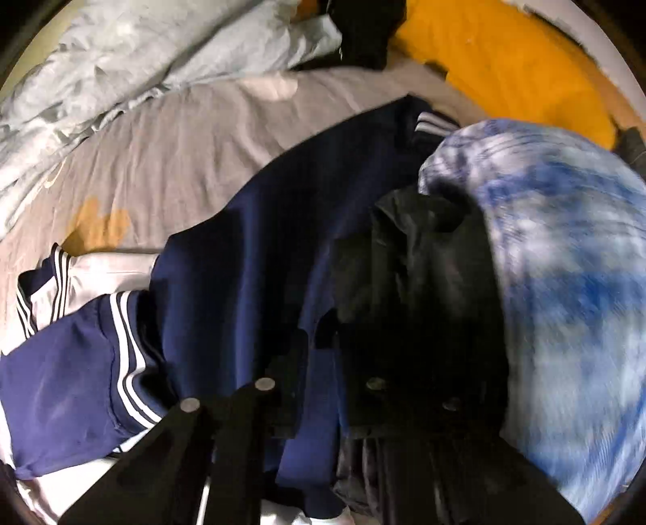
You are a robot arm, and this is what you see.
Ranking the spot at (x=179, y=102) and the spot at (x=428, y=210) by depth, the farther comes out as the spot at (x=179, y=102).
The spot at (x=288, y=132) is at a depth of 23 cm.
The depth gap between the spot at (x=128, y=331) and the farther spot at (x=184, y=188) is 7 cm.
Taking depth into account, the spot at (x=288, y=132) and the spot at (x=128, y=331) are 24 cm apart.
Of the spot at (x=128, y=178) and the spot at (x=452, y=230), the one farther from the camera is the spot at (x=128, y=178).
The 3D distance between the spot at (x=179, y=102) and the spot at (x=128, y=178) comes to 15 cm.
